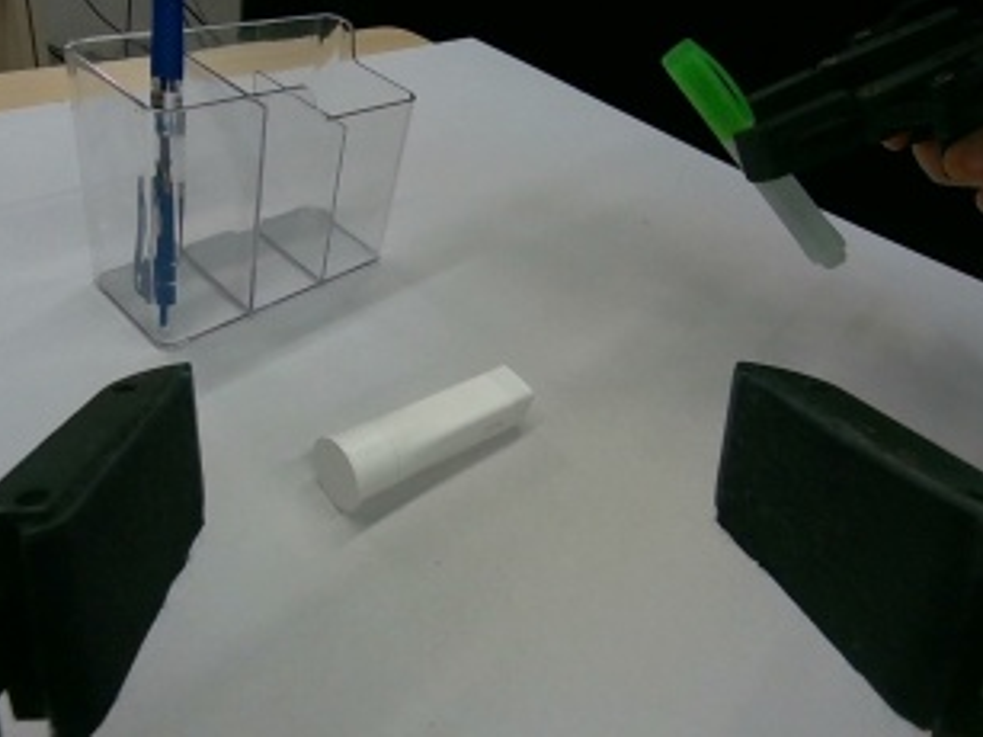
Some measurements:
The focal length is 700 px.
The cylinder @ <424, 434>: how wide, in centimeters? 2.4 cm.
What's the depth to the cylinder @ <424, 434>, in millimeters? 243 mm.
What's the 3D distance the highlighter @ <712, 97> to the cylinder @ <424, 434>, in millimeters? 184 mm.
